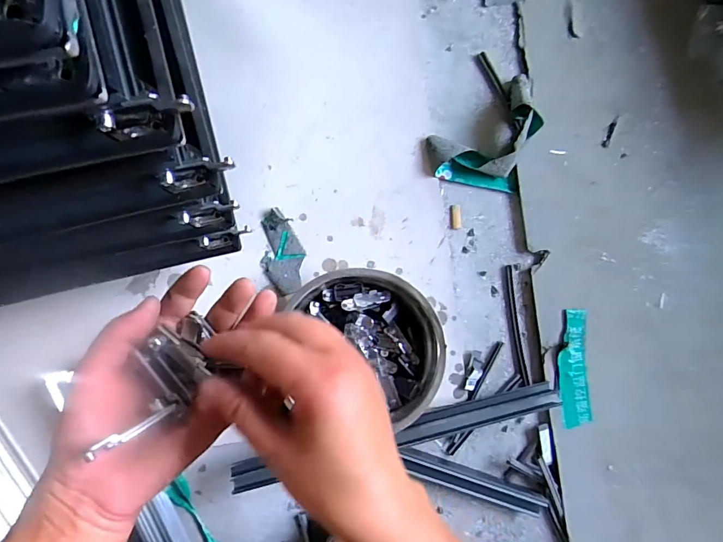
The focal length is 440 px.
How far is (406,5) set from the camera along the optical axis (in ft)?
1.780

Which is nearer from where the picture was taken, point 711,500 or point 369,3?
point 369,3

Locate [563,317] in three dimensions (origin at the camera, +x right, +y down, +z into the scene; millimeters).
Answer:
(252, 58, 547)

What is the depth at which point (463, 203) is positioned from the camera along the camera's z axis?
55.2 centimetres

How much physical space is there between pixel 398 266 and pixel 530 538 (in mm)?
379

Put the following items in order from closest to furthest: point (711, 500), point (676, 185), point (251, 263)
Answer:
1. point (251, 263)
2. point (676, 185)
3. point (711, 500)

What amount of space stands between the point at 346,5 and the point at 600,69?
33.1 centimetres

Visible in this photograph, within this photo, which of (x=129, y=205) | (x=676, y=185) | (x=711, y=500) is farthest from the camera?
(x=711, y=500)

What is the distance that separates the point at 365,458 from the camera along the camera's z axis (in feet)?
0.716

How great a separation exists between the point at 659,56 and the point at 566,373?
0.432 meters

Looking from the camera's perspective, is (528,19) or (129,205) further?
(528,19)

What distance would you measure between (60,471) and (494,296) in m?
0.465

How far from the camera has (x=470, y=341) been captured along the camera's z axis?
551 mm

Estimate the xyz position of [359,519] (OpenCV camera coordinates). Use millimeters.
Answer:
(-1, 120, 212)

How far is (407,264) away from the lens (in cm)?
53.8

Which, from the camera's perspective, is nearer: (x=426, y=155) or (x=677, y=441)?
(x=426, y=155)

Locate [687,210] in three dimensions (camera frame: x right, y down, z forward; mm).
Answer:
(413, -77, 556)

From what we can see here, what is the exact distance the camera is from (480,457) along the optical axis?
54.2 centimetres

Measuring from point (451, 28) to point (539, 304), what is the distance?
36.4 centimetres

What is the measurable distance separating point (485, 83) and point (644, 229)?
10.91 inches

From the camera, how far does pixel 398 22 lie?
1.770ft

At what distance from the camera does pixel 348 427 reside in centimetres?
21.3

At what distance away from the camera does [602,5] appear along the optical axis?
56.8 centimetres
